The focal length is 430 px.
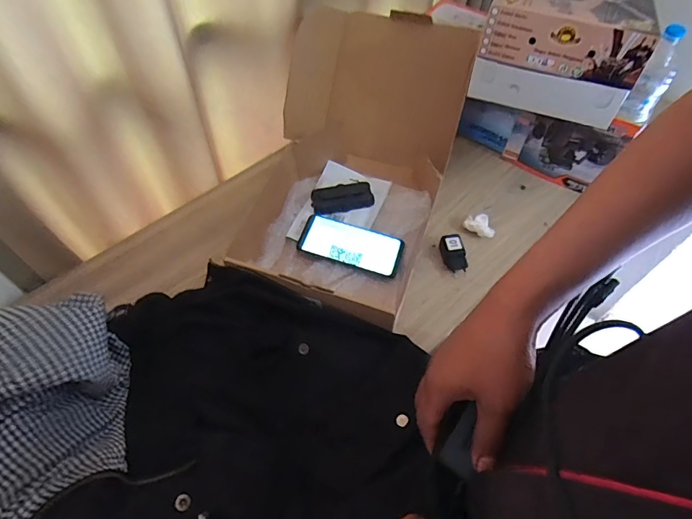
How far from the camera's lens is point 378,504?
45.0 centimetres

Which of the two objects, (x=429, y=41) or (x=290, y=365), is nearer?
(x=290, y=365)

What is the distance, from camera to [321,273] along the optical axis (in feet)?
2.258

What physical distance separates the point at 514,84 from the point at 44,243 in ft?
2.465

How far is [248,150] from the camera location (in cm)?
91.0

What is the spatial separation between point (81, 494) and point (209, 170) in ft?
1.841

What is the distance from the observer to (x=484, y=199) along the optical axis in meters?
0.771

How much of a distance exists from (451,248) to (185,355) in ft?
1.409

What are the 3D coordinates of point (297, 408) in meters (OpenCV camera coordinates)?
(-0.060, 0.186, 0.533)

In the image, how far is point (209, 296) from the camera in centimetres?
60.1

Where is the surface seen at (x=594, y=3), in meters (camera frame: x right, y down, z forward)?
(0.359, -0.370, 0.616)

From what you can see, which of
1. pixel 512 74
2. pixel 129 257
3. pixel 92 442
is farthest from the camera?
pixel 129 257

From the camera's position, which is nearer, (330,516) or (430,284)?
(330,516)

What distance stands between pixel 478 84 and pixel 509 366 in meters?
0.507

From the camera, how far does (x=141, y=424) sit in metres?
0.486

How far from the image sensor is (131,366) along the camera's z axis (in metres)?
0.531

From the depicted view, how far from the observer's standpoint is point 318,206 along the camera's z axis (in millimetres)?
744

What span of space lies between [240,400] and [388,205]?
409 mm

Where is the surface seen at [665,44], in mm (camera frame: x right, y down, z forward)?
(525, -353, 698)

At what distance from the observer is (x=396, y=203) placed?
761 mm

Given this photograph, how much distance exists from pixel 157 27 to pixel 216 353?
17.59 inches

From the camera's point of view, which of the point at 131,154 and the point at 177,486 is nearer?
the point at 177,486

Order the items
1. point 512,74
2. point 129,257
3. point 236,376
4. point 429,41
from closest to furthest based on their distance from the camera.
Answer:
point 236,376, point 512,74, point 129,257, point 429,41
